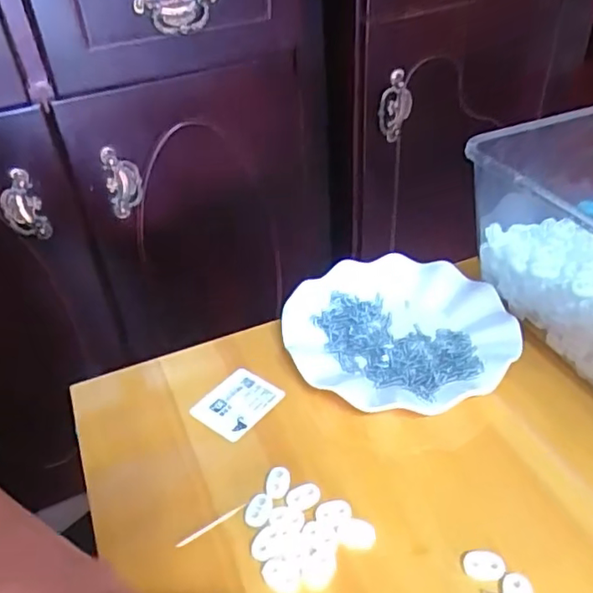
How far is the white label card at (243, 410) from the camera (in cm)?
45.7
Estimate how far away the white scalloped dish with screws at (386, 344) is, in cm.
49.0
